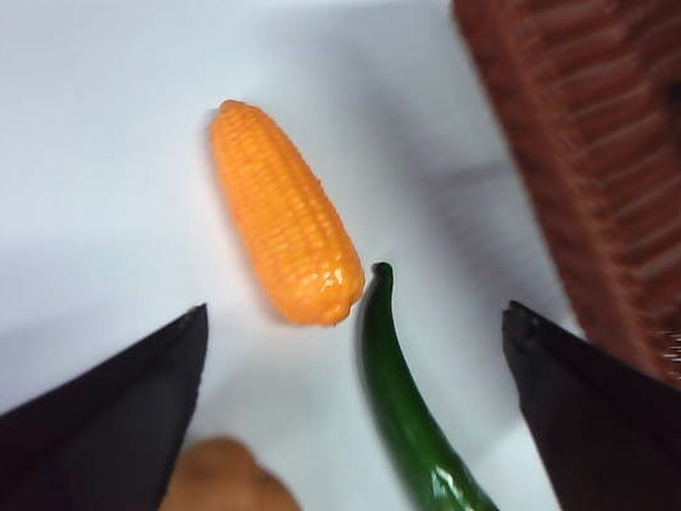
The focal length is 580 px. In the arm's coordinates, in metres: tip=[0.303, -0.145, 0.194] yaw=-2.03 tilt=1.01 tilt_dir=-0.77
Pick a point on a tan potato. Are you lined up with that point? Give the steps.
Tan potato: at (216, 473)
Spot straight below the gripper: (222, 431)
Gap right in the picture ≈ -0.002 m
Gap up in the picture ≈ -0.017 m
Picture right, in the arm's axes = (cos(yaw), sin(yaw)) = (cos(-2.03), sin(-2.03)) = (-0.443, -0.896)
Picture up, in the arm's axes = (-sin(yaw), cos(yaw)) = (0.896, -0.443)
Move = gap right * picture right + gap up * picture up = -0.002 * (-0.443, -0.896) + (-0.017) * (0.896, -0.443) = (-0.014, 0.009) m
Goal = tip + move = (0.303, -0.145) + (-0.014, 0.009) = (0.289, -0.136) m
Length of the move = sqrt((-0.014)^2 + 0.009^2) = 0.017 m
Lined up (within 0.02 m)? 0.017 < 0.02, so yes
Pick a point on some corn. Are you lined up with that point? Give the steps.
Corn: at (306, 266)
Spot straight below the gripper: (222, 431)
Gap right in the picture ≈ 0.029 m
Gap up in the picture ≈ 0.075 m
Picture right, in the arm's axes = (cos(yaw), sin(yaw)) = (cos(-2.03), sin(-2.03)) = (-0.443, -0.896)
Picture up, in the arm's axes = (-sin(yaw), cos(yaw)) = (0.896, -0.443)
Move = gap right * picture right + gap up * picture up = 0.029 * (-0.443, -0.896) + 0.075 * (0.896, -0.443) = (0.054, -0.059) m
Goal = tip + move = (0.303, -0.145) + (0.054, -0.059) = (0.357, -0.204) m
Length of the move = sqrt(0.054^2 + (-0.059)^2) = 0.080 m
Lined up (within 0.02 m)? 0.080 >= 0.02, so no
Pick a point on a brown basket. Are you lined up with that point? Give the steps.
Brown basket: at (590, 8)
Spot straight below the gripper: (222, 431)
Gap right in the picture ≈ 0.178 m
Gap up in the picture ≈ 0.251 m
Picture right, in the arm's axes = (cos(yaw), sin(yaw)) = (cos(-2.03), sin(-2.03)) = (-0.443, -0.896)
Picture up, in the arm's axes = (-sin(yaw), cos(yaw)) = (0.896, -0.443)
Move = gap right * picture right + gap up * picture up = 0.178 * (-0.443, -0.896) + 0.251 * (0.896, -0.443) = (0.146, -0.271) m
Goal = tip + move = (0.303, -0.145) + (0.146, -0.271) = (0.449, -0.416) m
Length of the move = sqrt(0.146^2 + (-0.271)^2) = 0.308 m
Lined up (within 0.02 m)? 0.308 >= 0.02, so no
